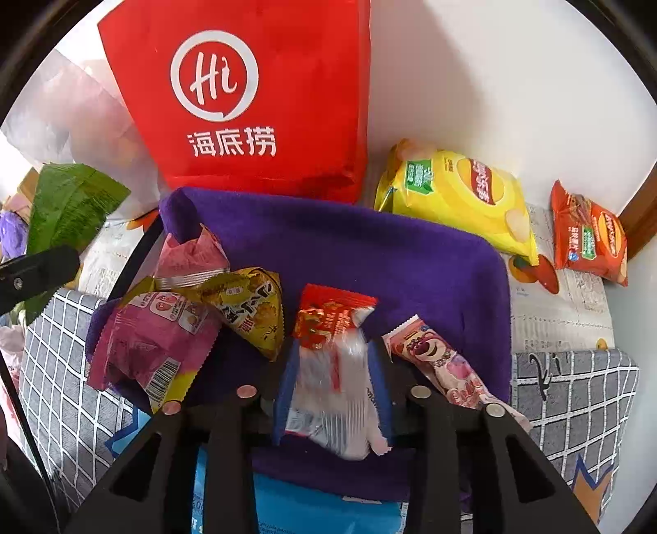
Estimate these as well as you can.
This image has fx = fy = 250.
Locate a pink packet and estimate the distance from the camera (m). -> (148, 341), 0.124 m
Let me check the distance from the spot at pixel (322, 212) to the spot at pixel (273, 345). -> About 0.119 m.
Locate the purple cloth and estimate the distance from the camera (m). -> (369, 254), 0.219 m
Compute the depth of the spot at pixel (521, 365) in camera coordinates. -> About 0.163 m.
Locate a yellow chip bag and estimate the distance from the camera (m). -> (455, 198), 0.210 m
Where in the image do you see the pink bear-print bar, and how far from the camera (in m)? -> (443, 361), 0.146 m
